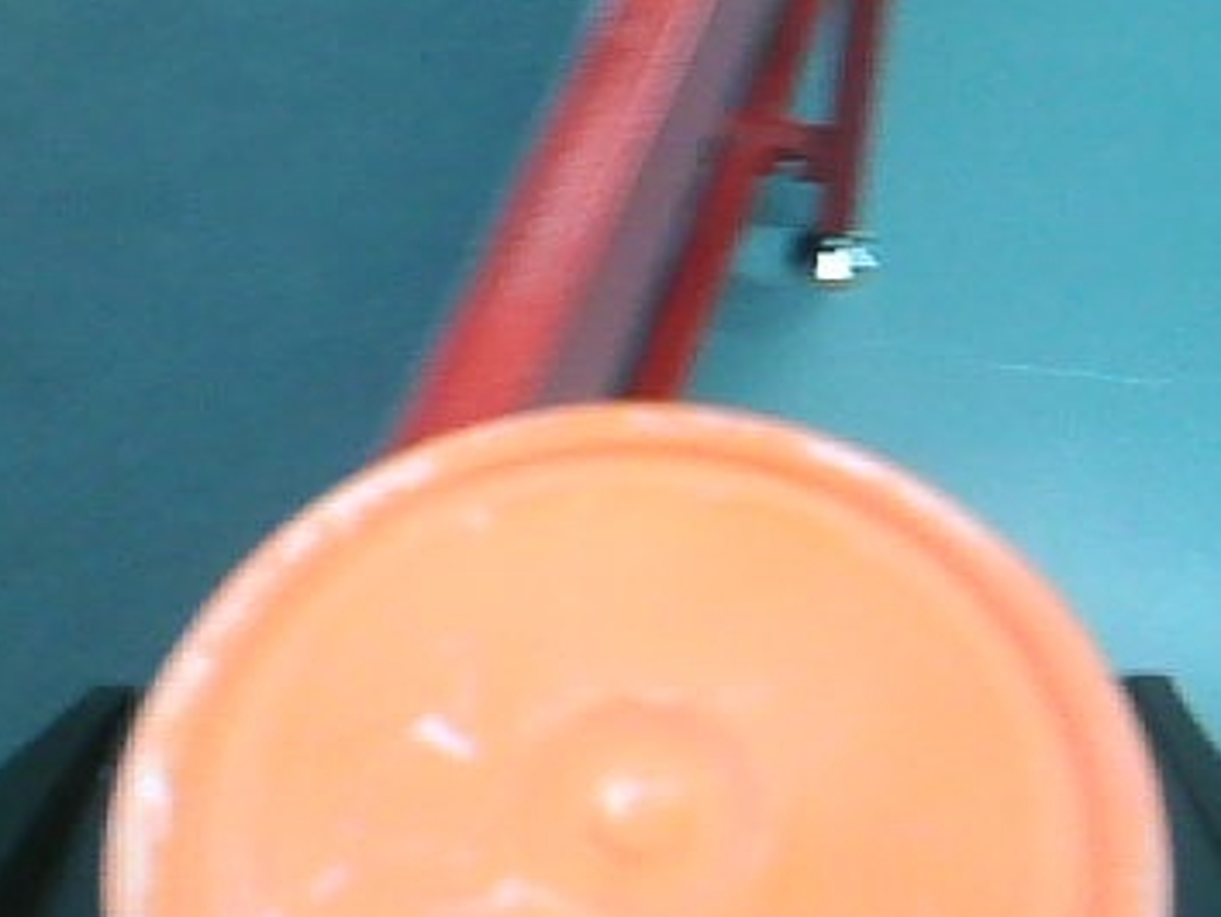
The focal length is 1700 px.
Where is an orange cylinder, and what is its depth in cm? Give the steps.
Location: (636, 815)
Edges: (115, 806), (1157, 806)
Apparent size = 1157 - 115 = 1042 px
Actual size: about 5.5 cm
Depth = focal length * actual size / apparent size = 1700 * 5.5 / 1042 = 9.0 cm
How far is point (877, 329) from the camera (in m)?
1.579
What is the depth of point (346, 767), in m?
0.091
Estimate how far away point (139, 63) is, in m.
0.599
